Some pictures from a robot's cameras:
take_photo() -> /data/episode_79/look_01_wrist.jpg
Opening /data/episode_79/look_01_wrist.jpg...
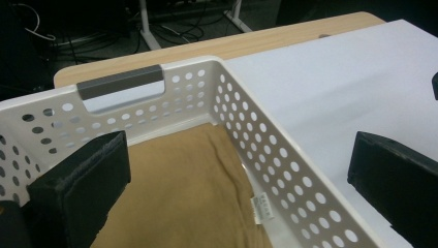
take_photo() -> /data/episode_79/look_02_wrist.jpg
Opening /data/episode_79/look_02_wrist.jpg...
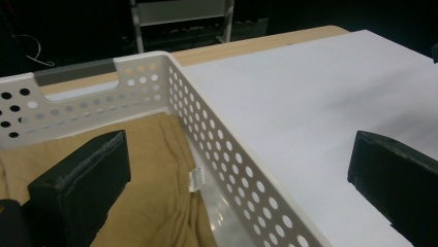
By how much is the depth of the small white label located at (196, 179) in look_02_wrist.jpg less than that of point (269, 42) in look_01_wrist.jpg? 0.264 metres
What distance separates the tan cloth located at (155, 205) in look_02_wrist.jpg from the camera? 0.200 metres
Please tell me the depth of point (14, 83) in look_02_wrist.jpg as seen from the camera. 0.218 metres
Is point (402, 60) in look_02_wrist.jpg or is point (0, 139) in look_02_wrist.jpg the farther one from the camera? Point (402, 60) in look_02_wrist.jpg
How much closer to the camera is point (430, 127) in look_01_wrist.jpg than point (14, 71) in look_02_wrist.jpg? 0.676 metres
